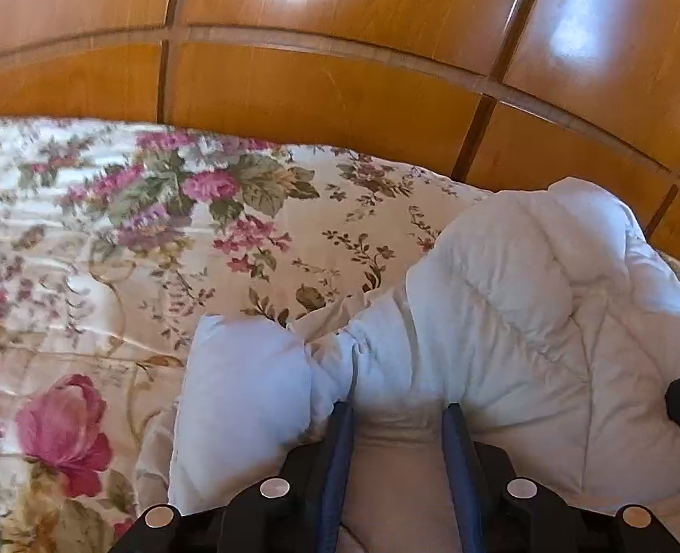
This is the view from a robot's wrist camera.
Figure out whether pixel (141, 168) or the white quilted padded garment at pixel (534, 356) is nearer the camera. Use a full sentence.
Between the white quilted padded garment at pixel (534, 356) and pixel (141, 168), the one more in the foreground is the white quilted padded garment at pixel (534, 356).
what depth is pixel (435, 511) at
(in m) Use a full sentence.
Seen from the camera, pixel (435, 511) lies at a depth of 0.093 meters.
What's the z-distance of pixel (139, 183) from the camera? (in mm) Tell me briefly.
The depth of pixel (139, 183) is 325 millimeters.
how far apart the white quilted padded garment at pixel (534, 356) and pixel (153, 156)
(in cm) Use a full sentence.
As the crow flies, the white quilted padded garment at pixel (534, 356) to pixel (153, 156) is 38.8 centimeters.
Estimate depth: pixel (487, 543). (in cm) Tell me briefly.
Pixel (487, 543) lies at roughly 5.7 centimeters from the camera.
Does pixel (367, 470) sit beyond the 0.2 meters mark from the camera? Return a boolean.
False
